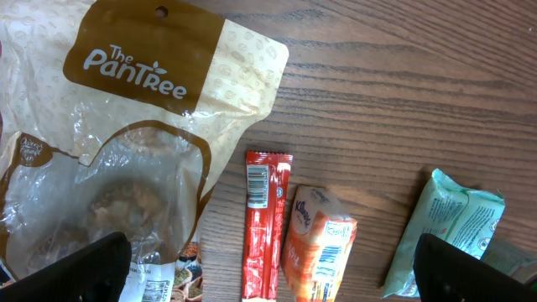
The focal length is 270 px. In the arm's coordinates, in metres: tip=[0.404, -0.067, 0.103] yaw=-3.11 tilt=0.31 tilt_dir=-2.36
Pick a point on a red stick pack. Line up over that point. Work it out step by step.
Red stick pack: pixel (267, 164)
Spot straight below the gripper: (233, 162)
Error right in the picture: about 0.024 m
Error up in the picture: about -0.002 m
Picture right, in the arm's axes = (cos(yaw), sin(yaw)) = (cos(-3.11), sin(-3.11)) = (-1.000, -0.032)
Picture up, in the arm's axes = (-sin(yaw), cos(yaw)) = (0.032, -1.000)
Move = error right * picture right + error up * picture up = 0.024 * (-1.000, -0.032) + (-0.002) * (0.032, -1.000) = (-0.024, 0.001) m
Goal = tip + move = (0.404, -0.067) + (-0.024, 0.001) = (0.380, -0.066) m
Length of the move = sqrt((-0.024)^2 + 0.001^2) = 0.024 m
Lined up before moving (within 0.02 m)? 0.024 >= 0.02, so no
